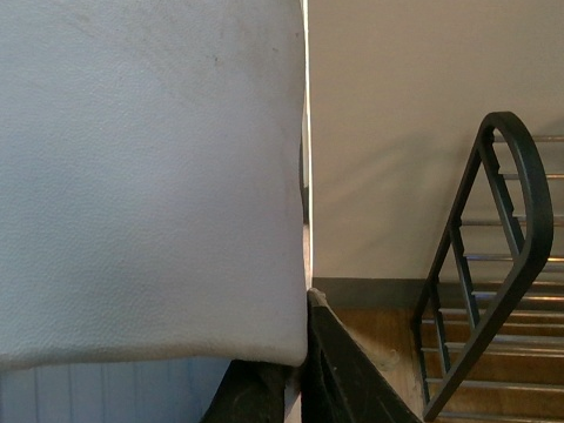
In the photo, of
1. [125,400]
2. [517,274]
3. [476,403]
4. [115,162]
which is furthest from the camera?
[476,403]

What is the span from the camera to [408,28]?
419 millimetres

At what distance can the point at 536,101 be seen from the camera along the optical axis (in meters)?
0.472

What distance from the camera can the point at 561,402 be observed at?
753 millimetres

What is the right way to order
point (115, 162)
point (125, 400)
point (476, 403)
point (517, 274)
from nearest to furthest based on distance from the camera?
1. point (115, 162)
2. point (125, 400)
3. point (517, 274)
4. point (476, 403)

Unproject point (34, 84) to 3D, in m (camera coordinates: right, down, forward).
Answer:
(-0.039, -0.020, 0.070)

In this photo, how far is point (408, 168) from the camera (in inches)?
21.97

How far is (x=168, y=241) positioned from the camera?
0.221 ft

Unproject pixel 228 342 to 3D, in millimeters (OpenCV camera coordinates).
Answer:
(-8, 19, 68)

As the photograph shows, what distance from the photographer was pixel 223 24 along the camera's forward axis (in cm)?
8.1

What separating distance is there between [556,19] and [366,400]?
447mm

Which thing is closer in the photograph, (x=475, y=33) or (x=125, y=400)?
(x=125, y=400)

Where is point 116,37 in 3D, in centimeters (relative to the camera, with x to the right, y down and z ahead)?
(-2.7, -2.8, 7.3)

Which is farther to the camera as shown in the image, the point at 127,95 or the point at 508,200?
the point at 508,200

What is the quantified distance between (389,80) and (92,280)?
44.0 centimetres

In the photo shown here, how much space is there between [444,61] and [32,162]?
0.440 m

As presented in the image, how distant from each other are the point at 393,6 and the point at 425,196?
10.31 inches

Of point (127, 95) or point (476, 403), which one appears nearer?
point (127, 95)

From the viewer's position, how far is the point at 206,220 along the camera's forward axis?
0.232 feet

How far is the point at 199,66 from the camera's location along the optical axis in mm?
77

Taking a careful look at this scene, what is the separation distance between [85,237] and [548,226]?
0.342 meters

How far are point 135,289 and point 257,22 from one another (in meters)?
0.052

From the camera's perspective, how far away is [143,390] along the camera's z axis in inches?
4.59
